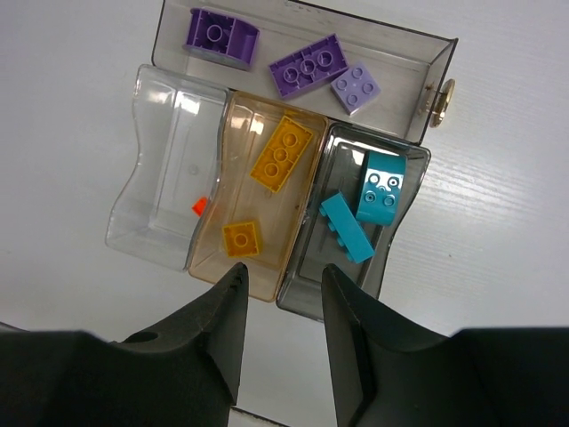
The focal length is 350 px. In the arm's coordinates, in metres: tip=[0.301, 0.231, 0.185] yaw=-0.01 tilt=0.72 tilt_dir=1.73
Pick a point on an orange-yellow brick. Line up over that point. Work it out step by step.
Orange-yellow brick: at (289, 141)
Spot straight below the gripper: (313, 216)
Offset right in the picture ≈ -0.023 m
Offset up in the picture ≈ 0.068 m
Picture right, in the arm's axes = (cos(yaw), sin(yaw)) = (cos(-0.01), sin(-0.01)) = (1.000, -0.010)
Picture up, in the arm's axes = (-sin(yaw), cos(yaw)) = (0.010, 1.000)
Move = offset right × picture right + offset up × picture up = -0.023 × (1.000, -0.010) + 0.068 × (0.010, 1.000) = (-0.022, 0.068) m
Goal = tip + move = (0.301, 0.231) + (-0.022, 0.068) = (0.279, 0.299) m
Distance to move = √((-0.022)² + 0.068²) = 0.071 m
Already lined up (within 0.02 m)? 0.071 ≥ 0.02, so no
